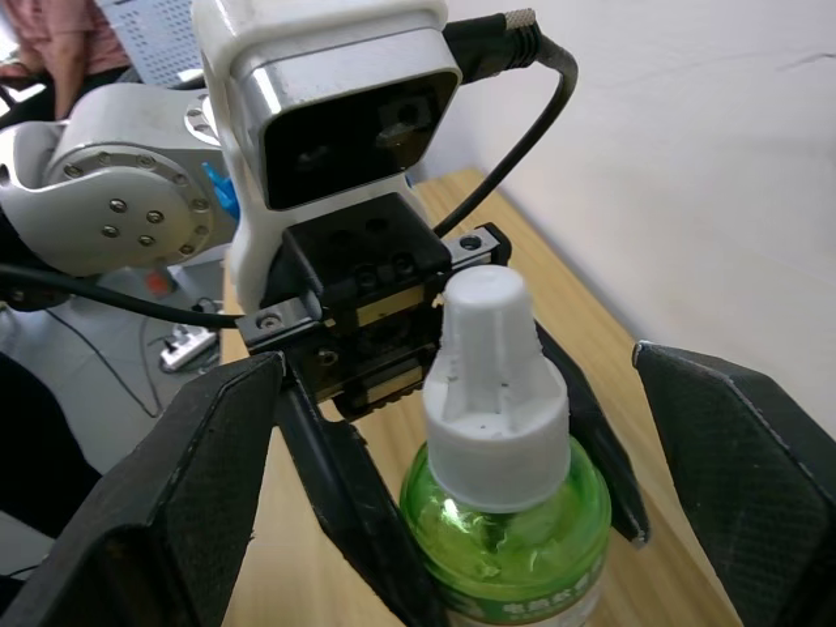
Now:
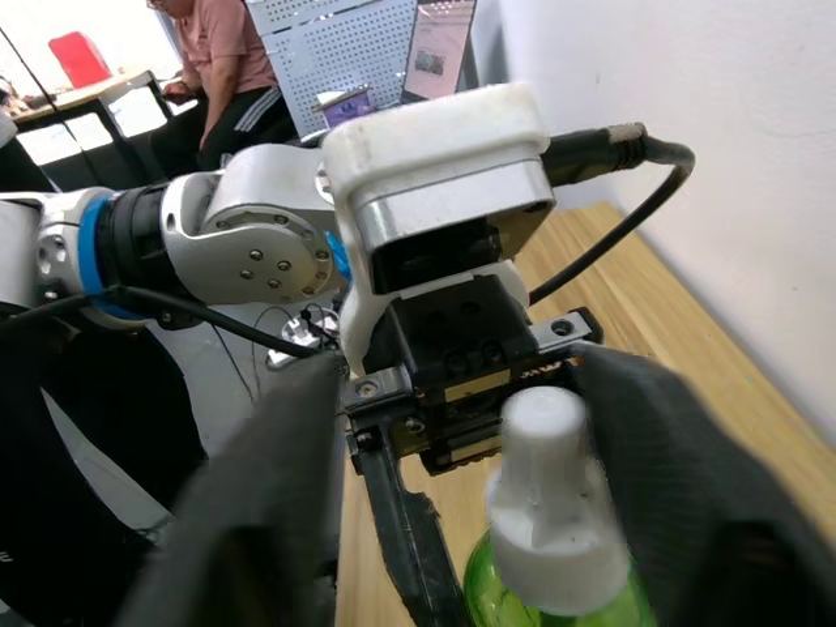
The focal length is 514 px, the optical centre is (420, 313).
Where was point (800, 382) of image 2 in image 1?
[643, 318]
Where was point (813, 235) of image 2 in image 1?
[636, 179]
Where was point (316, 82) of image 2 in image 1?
[175, 59]
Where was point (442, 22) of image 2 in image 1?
out of view
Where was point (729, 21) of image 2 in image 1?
out of view
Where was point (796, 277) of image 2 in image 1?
[629, 220]
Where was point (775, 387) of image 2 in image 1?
[625, 326]
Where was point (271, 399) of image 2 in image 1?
on the gripper
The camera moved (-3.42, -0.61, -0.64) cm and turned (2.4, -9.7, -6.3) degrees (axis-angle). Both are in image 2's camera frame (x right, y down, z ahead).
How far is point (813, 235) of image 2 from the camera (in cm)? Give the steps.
In image 1: (636, 179)
Lens distortion: small
Without the rotation = (636, 179) rotated by (-2.4, 9.7, 6.3) degrees = (758, 222)
Parallax in x = 758 - 813 = -55 px
Pixels from centre = 758 - 420 = 338 px
Depth = (focal length * move right - pixels from centre * move ahead) / parallax = (514 * (-3.42) - 338 * (-0.64)) / (-55) = (-1757.88 - (-216.32)) / (-55) = -1541.56 / (-55) = 28.0 cm
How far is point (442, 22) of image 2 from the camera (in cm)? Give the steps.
In image 1: out of view, so can't triangulate
Depth: about 100.0 cm
